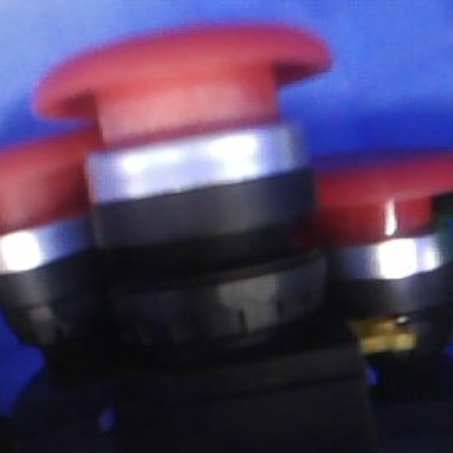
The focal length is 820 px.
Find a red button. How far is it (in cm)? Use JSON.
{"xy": [203, 79], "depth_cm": 9.6}
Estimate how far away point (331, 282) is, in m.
0.125
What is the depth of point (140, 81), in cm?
9.7
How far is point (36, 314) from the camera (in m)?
0.127
